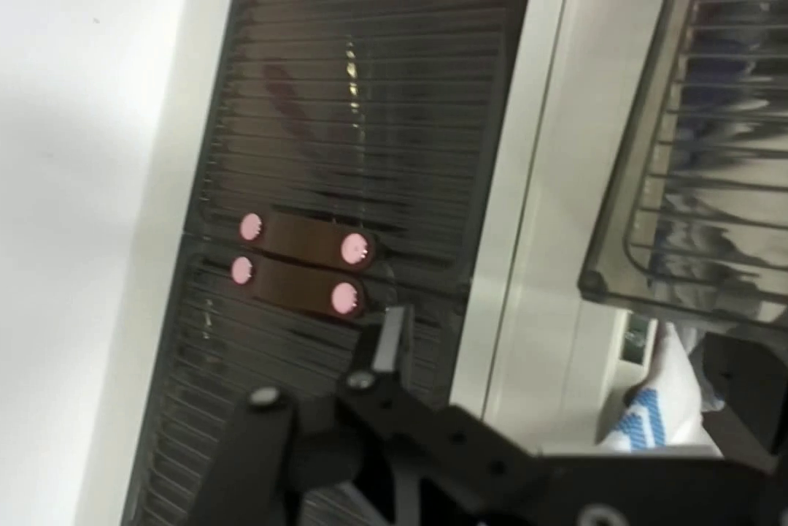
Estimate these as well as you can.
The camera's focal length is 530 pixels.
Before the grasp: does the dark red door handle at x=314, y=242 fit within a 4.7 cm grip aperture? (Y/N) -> Y
